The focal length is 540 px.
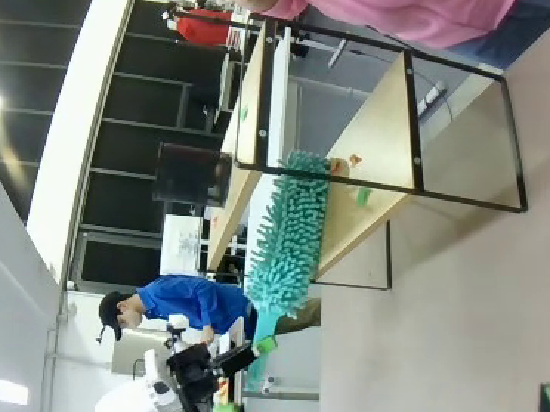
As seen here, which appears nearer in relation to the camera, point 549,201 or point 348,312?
point 549,201

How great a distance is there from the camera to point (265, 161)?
1.772 feet

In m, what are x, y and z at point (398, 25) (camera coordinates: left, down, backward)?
(-0.185, -0.282, -0.791)

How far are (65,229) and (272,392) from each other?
12.357 feet

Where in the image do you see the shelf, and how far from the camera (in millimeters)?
[376, 158], 679 millimeters

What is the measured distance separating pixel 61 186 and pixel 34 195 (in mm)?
315

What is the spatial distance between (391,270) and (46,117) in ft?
18.655

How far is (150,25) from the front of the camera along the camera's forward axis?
6.440 m

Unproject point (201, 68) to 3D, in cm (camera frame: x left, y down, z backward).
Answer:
(88.8, -165.1, -630.4)

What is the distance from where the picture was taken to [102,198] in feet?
18.816

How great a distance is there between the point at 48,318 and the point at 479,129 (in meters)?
5.099

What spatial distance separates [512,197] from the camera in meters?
0.630

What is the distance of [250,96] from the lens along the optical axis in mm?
597

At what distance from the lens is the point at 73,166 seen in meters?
5.644

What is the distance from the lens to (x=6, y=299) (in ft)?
12.255

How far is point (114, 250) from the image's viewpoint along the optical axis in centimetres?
559.8

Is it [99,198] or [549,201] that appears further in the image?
[99,198]

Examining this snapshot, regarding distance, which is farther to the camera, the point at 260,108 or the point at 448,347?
the point at 448,347
